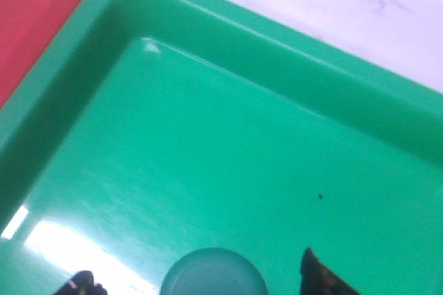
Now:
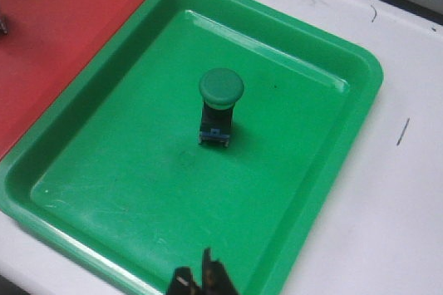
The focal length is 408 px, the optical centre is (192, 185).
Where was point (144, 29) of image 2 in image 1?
[67, 92]
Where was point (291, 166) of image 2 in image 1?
out of view
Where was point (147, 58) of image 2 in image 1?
[78, 145]
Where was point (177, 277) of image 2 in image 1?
on the gripper
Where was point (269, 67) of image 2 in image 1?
[308, 154]
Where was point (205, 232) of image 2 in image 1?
out of view
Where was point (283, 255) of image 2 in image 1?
out of view
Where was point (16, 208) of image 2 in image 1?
out of view
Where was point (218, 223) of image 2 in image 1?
out of view
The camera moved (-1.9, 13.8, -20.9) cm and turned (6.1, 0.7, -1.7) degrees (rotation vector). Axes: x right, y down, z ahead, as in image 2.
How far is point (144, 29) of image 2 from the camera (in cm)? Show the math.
Match in image 1: (67, 92)
Lens distortion: small
Without the rotation = (67, 92) rotated by (-6.1, -0.7, 1.7) degrees = (66, 133)
Shift in y = 133 - 29 = 104 px
Pixels from centre = 133 - 185 = -52 px
Depth = (focal length · move down - pixels from centre · move ahead) / shift = (408 · 13.8 - (-52) · (-20.9)) / 104 = (5630.4 - 1086.8) / 104 = 4543.6 / 104 = 43.7 cm
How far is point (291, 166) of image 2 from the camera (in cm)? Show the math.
Match in image 1: out of view, so can't triangulate
Estimated depth ≈ 39.9 cm
